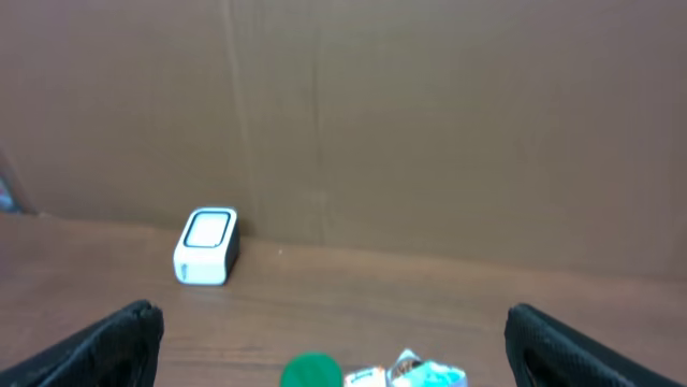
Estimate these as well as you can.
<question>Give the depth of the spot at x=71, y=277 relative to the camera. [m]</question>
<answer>It's about 0.633 meters away.</answer>
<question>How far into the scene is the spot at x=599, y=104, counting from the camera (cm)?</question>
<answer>It's 49.1 centimeters away.</answer>
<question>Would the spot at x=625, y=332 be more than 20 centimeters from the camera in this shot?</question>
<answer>Yes.</answer>
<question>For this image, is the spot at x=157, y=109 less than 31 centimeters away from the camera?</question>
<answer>No.</answer>
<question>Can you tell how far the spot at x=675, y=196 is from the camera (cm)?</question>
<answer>Looks like 52.5 centimeters.</answer>
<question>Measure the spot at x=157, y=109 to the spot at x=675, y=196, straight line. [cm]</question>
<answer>Close to 87.8 centimeters.</answer>
